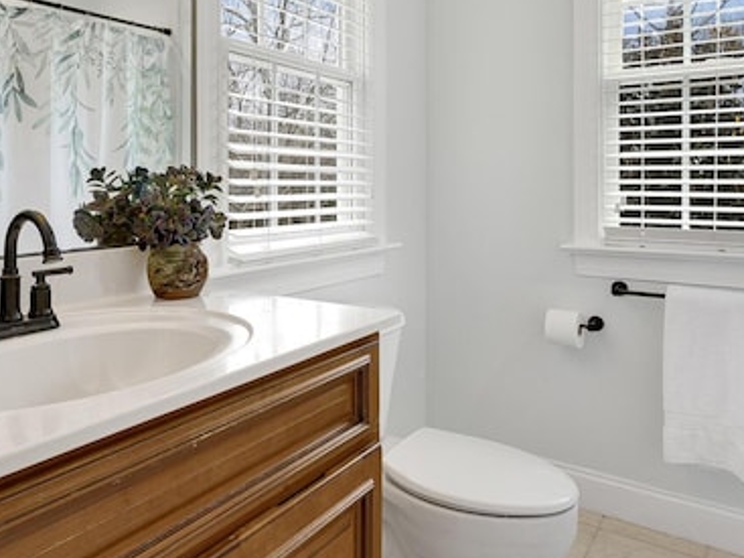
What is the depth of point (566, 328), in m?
2.27
